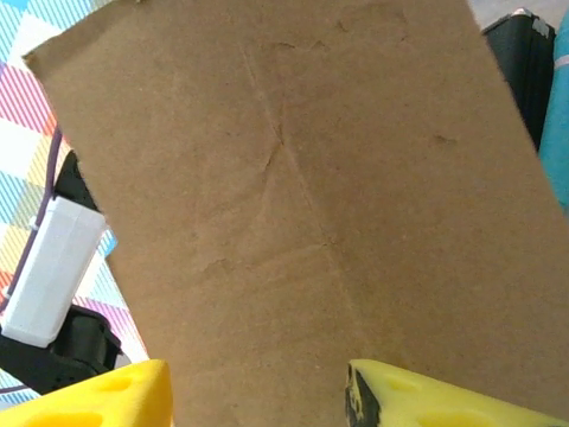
Q: Find which of point (6, 195) and point (275, 80) lies farther from the camera.
A: point (6, 195)
Q: From the camera, how far is point (407, 23)? (in cm) Just the number.
A: 11.5
Q: Range to point (31, 180)? (in cm) Just the number.
A: 74.4
Q: Point (351, 102) is how far from point (407, 23)? (in cm) Just the number.
A: 2.3
Q: Next, the distance between point (6, 195) and point (275, 80). (in cm) Just the number.
A: 76.8
Q: camera to point (351, 102) distance pls
(in cm) Just the number.
A: 12.0
Q: I need to know if point (19, 215) is closer than 50 centimeters to the camera.
A: No.
Q: From where this photo was taken, how far away is point (77, 229)? (in cm) Just the number.
A: 40.4
